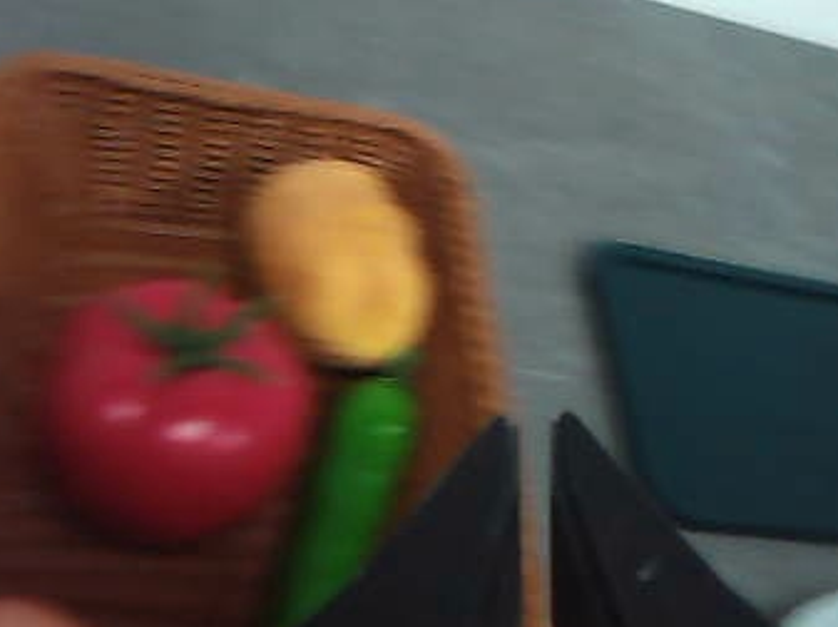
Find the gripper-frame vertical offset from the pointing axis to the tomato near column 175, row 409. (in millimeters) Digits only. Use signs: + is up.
-113

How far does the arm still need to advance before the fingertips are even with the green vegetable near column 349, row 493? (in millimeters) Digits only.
217

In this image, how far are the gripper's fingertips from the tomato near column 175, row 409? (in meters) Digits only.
0.25

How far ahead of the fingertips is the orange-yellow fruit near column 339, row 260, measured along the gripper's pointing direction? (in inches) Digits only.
11

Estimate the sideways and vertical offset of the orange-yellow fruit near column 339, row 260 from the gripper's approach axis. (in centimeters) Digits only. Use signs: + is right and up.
(-7, -11)

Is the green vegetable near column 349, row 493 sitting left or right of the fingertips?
left

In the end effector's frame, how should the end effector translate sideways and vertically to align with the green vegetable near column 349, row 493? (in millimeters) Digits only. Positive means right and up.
(-64, -164)

